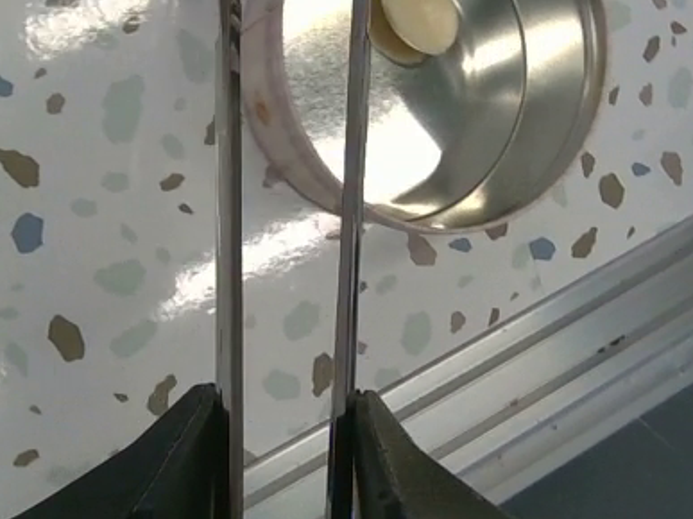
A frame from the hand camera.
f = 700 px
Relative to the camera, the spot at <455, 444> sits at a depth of 13.8 inches.
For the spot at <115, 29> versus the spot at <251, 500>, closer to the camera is the spot at <115, 29>.
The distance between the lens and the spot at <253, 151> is 11.8 inches.
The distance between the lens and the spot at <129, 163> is 11.1 inches.
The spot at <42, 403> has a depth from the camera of 11.1 inches.
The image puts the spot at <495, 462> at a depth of 14.2 inches.
